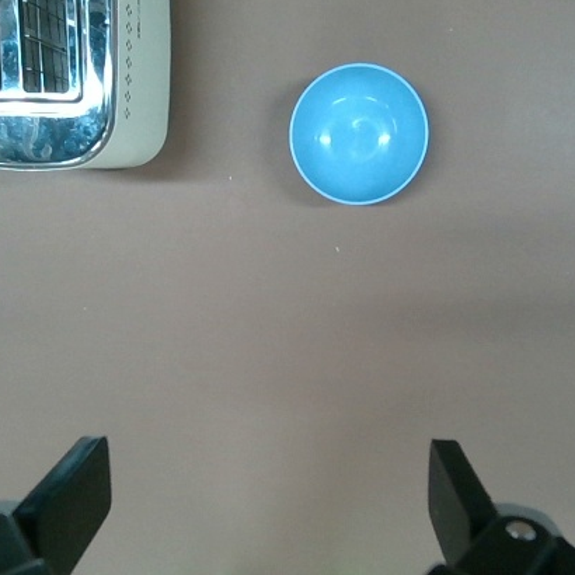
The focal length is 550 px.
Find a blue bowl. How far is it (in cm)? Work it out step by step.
Pixel: (359, 128)
Endpoints: (359, 63), (359, 204)
Apparent size = 204 − 63 = 141 px
Actual size ≈ 13.9 cm
Distance from the camera = focal length × actual size ÷ apparent size = 550 × 13.9 ÷ 141 = 54.2 cm
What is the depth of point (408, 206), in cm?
59.4
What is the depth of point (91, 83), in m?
0.408
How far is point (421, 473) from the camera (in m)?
0.651
